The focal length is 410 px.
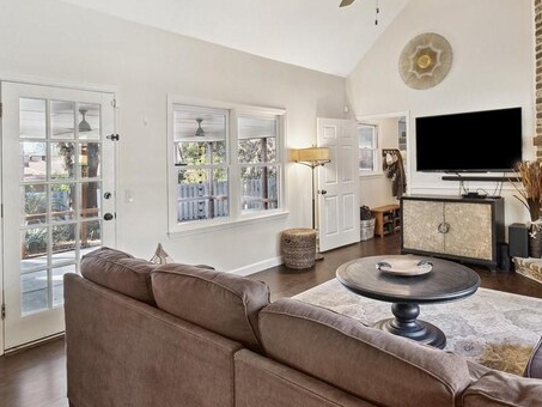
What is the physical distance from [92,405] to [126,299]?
65 centimetres

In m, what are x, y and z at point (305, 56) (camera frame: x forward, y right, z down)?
(5.68, 0.49, -2.01)

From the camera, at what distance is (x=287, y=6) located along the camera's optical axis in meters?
4.78

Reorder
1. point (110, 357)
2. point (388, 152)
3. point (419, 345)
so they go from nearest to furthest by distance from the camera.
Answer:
point (419, 345) < point (110, 357) < point (388, 152)

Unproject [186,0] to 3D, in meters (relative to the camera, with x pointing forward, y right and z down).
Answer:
(4.06, -0.81, -1.94)

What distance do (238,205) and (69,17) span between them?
250 centimetres

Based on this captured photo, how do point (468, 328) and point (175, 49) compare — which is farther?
point (175, 49)

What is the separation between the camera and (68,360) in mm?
2245

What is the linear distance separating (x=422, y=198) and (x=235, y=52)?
3021 mm

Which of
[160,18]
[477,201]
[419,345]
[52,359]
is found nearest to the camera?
[419,345]

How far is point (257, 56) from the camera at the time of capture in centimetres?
517

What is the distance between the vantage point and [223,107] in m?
4.77

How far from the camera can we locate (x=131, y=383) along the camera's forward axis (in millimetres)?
1723

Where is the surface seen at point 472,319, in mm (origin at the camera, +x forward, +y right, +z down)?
(3286, 1681, 966)

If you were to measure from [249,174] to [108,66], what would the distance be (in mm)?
2114

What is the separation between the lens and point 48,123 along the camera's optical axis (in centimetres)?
339

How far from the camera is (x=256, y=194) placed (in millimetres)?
5432

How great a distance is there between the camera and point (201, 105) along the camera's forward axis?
460 cm

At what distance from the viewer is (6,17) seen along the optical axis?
126 inches

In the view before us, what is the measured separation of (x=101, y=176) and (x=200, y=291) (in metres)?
2.60

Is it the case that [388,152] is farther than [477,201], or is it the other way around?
[388,152]

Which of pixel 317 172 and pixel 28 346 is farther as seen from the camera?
pixel 317 172

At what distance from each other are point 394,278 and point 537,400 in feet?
6.55
